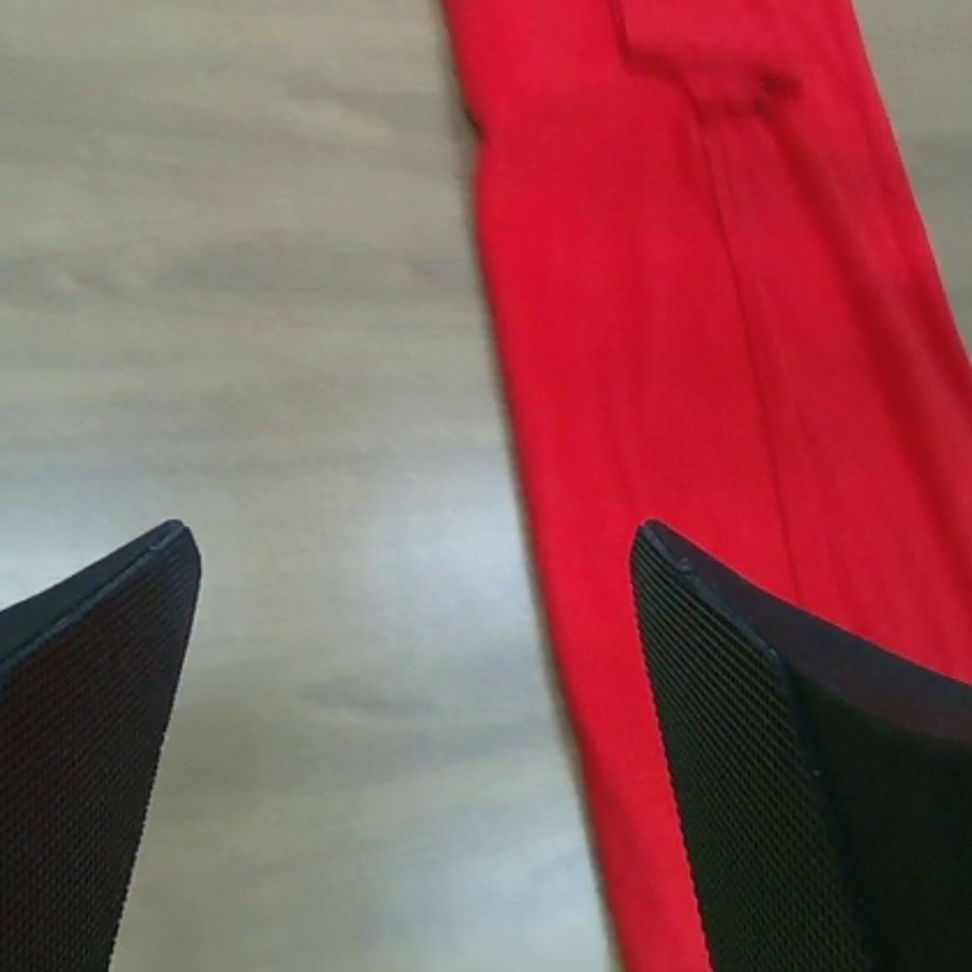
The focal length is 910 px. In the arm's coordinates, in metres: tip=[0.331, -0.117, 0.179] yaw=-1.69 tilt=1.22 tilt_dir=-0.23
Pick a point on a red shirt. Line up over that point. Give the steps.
Red shirt: at (719, 326)
Going straight down, the gripper lands at: (282, 639)
Offset right in the picture ≈ 0.171 m
Offset up in the picture ≈ 0.131 m
Picture right, in the arm's axes = (cos(yaw), sin(yaw)) = (cos(-1.69), sin(-1.69)) = (-0.119, -0.993)
Picture up, in the arm's axes = (-sin(yaw), cos(yaw)) = (0.993, -0.119)
Move = offset right * picture right + offset up * picture up = 0.171 * (-0.119, -0.993) + 0.131 * (0.993, -0.119) = (0.110, -0.185) m
New position = tip + move = (0.331, -0.117) + (0.110, -0.185) = (0.441, -0.302) m
Distance to move = sqrt(0.110^2 + (-0.185)^2) = 0.215 m
Already lined up (within 0.02 m)? 0.215 >= 0.02, so no
